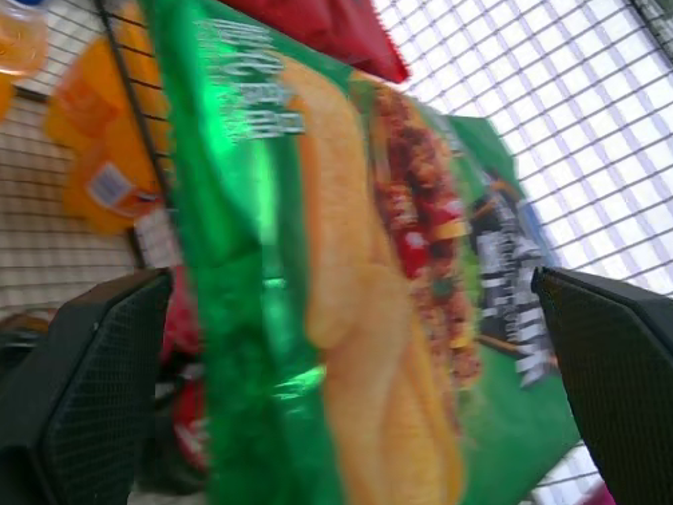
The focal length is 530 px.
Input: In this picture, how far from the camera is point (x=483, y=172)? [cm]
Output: 18.7 cm
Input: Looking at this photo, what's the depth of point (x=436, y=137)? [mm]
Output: 166 mm
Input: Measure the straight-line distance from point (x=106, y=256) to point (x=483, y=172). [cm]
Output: 27.7 cm
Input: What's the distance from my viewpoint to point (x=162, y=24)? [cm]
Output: 10.5 cm
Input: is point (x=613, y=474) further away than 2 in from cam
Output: Yes
